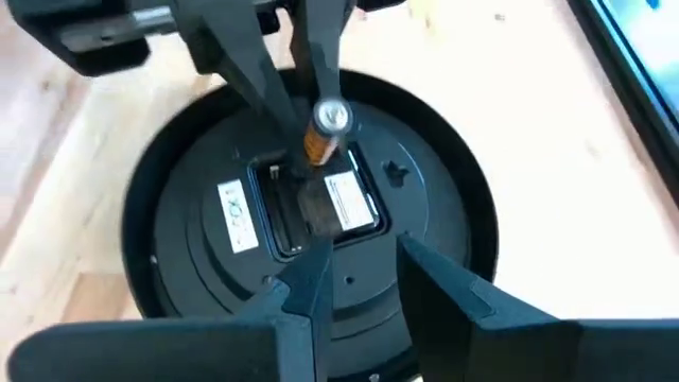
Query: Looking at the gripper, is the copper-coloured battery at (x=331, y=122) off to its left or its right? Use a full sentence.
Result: To bring the tool in line with the copper-coloured battery at (x=331, y=122), nudge it left.
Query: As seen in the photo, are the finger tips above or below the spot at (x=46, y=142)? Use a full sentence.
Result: The finger tips appear below the spot at (x=46, y=142) in the photo.
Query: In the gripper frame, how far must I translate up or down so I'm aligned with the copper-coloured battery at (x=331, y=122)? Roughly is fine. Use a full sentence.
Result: Relative to where the jaws point in the wrist view, the copper-coloured battery at (x=331, y=122) is 4 cm up.
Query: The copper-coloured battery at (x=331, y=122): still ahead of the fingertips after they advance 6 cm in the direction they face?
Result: no
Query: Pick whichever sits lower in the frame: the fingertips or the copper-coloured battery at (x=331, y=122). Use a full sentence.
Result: The fingertips are lower in the frame.
